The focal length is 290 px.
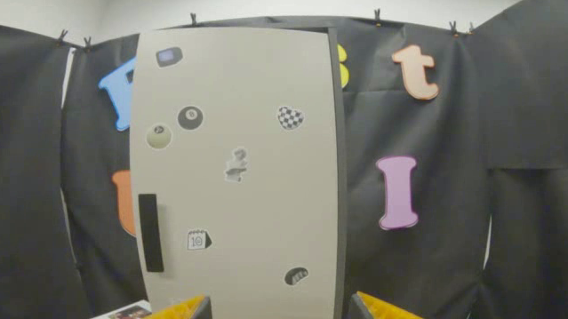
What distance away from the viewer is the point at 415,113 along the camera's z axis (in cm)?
101.0

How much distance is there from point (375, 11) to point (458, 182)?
2.928 feet

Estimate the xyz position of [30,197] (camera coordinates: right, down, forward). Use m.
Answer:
(-0.982, 0.134, 0.770)

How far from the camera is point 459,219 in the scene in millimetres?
944

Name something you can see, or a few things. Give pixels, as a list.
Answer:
- calendar-style sticker (197,240)
- shoe cabinet door (240,203)
- black billiard-ball sticker (191,118)
- black handle strip (151,231)

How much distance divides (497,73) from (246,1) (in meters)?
1.156

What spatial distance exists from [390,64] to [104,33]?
4.779ft

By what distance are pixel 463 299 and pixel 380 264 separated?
18.51 inches

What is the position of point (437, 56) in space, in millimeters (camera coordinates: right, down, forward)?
(648, -519, 1013)

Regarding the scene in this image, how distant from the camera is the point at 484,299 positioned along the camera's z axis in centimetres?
83.1

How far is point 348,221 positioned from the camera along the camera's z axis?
990 mm

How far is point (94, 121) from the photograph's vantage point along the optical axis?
1013mm

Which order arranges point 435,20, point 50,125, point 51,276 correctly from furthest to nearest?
point 435,20, point 50,125, point 51,276

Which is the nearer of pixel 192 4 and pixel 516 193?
pixel 516 193

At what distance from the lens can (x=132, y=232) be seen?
964 millimetres

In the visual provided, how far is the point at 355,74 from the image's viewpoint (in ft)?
3.421

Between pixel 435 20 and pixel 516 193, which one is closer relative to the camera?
pixel 516 193

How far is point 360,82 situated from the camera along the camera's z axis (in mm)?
1039
